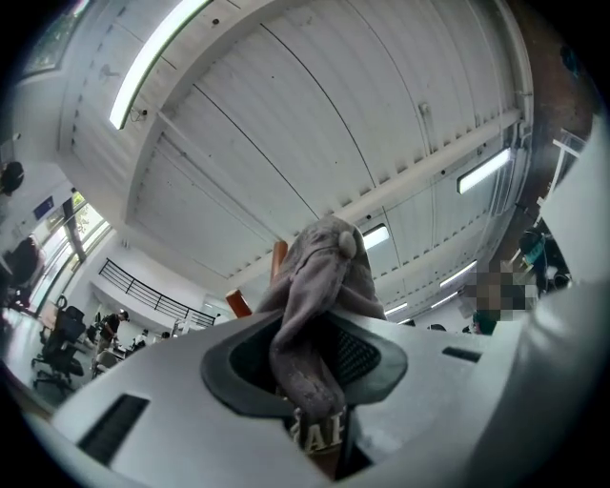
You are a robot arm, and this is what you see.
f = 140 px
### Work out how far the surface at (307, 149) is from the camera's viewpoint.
115.5 centimetres.

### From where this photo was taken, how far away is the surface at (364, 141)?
112.5 centimetres.

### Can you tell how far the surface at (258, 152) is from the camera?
113.4 centimetres.

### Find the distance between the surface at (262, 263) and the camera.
199.9 centimetres.

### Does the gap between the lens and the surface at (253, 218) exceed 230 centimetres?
No.

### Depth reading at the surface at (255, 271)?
202.5 centimetres.

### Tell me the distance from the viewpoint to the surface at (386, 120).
98.2 centimetres.

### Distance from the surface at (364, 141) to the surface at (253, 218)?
141.3 centimetres.

